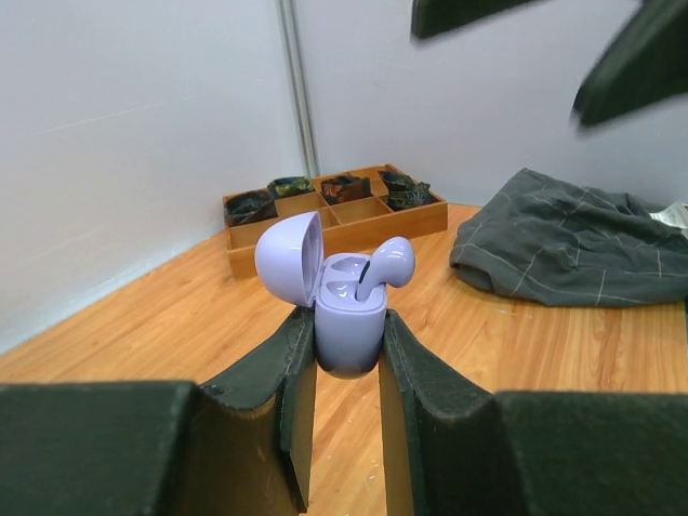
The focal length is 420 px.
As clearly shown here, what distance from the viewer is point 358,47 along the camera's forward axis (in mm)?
834

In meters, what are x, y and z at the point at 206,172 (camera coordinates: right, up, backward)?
(-0.257, 0.159, -0.792)

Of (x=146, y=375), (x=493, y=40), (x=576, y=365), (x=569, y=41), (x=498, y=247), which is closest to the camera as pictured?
(x=576, y=365)

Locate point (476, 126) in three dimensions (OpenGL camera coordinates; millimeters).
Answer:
(244, 243, -774)

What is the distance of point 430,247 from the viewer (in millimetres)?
650

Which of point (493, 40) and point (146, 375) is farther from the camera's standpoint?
point (493, 40)

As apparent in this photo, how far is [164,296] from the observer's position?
0.611 meters

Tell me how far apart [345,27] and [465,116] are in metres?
0.298

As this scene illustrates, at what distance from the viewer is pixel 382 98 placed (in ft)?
2.809

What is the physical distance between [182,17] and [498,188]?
0.631m

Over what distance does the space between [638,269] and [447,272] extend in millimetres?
223

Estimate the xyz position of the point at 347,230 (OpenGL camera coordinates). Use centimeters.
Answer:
(0.6, 4.1, -64.1)

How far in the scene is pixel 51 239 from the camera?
23.21 inches

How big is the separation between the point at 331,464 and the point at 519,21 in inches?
27.36

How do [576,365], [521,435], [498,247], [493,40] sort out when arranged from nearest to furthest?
[521,435]
[576,365]
[498,247]
[493,40]

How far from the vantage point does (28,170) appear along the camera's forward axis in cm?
55.4

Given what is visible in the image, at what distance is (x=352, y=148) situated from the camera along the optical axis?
3.115ft

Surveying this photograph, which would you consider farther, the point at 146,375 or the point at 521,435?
the point at 146,375

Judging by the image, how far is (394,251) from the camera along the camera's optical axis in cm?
11.9

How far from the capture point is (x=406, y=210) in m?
0.655

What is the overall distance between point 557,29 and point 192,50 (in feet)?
1.947

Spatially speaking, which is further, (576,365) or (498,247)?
(498,247)

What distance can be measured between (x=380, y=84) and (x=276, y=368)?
84.5cm
